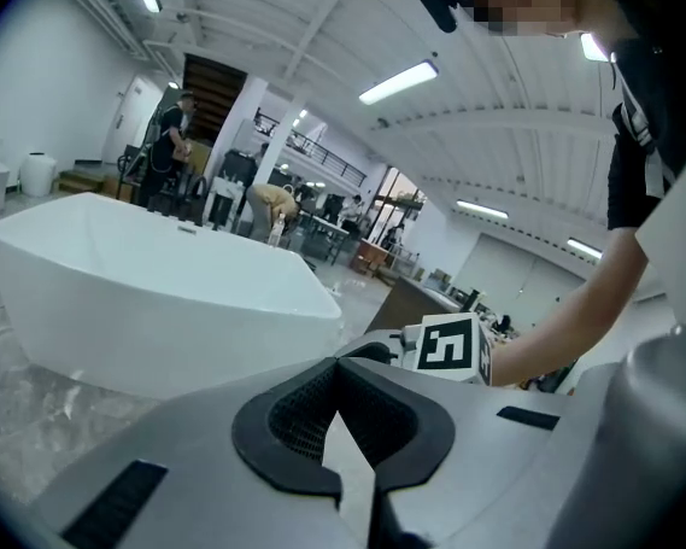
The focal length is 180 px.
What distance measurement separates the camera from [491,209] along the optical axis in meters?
3.02

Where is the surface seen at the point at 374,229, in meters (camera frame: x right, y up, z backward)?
(0.942, 1.330, -5.341)

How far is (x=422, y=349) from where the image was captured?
17.4 centimetres

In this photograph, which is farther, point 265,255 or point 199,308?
point 265,255

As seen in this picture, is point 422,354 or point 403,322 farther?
point 403,322

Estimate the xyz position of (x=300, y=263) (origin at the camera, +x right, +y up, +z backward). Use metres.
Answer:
(-0.274, 0.071, -1.170)

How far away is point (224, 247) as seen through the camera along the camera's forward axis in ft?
2.98

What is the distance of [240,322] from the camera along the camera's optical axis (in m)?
0.52

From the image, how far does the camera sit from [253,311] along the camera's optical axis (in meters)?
0.53

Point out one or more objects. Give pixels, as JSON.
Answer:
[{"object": "bathtub", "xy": [146, 311]}]

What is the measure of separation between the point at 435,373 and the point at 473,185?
446.2 cm

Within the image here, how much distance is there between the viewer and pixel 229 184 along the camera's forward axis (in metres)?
2.12

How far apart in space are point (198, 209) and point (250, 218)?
873 mm

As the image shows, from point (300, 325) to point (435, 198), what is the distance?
5090mm

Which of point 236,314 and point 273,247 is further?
point 273,247

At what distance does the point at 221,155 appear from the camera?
250.4 centimetres

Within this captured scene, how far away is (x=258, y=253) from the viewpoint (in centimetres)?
103.0

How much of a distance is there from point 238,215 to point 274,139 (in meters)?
1.39
